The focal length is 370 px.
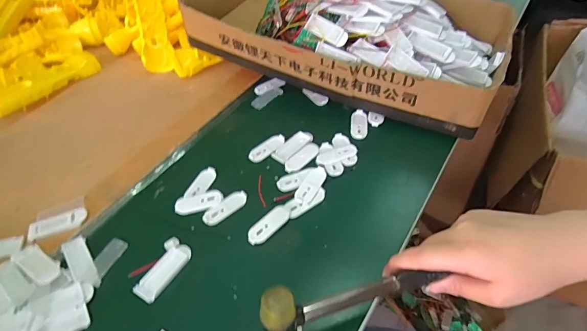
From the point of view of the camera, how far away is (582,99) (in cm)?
76.0

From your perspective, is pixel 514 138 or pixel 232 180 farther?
pixel 514 138

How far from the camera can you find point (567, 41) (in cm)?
102.9

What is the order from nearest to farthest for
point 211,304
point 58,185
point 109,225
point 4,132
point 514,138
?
1. point 211,304
2. point 109,225
3. point 58,185
4. point 4,132
5. point 514,138

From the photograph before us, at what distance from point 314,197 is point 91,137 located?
0.304 meters

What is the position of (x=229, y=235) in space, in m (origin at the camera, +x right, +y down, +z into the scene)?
(-0.063, 0.070, 0.373)

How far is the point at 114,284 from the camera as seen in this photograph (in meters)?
0.342

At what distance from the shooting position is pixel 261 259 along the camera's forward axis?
1.157 ft

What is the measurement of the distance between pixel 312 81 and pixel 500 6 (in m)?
0.287

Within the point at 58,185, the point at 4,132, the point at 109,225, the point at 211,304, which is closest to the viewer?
the point at 211,304

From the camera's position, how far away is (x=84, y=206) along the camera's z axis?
1.309 ft

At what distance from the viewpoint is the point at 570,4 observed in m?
1.119

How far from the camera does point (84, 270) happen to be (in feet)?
1.138

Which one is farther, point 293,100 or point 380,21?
point 293,100

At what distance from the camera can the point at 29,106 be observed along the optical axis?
527 mm

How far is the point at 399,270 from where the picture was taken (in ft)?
0.994

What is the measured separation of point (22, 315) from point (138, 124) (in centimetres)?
25.8

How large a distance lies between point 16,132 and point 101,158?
0.486ft

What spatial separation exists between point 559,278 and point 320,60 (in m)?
0.310

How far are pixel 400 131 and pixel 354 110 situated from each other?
0.213 feet

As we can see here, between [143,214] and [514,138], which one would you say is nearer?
[143,214]

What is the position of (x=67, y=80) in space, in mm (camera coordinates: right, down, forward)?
(-338, -127, 558)

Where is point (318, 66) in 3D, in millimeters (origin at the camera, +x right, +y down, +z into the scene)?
(30, -118, 447)
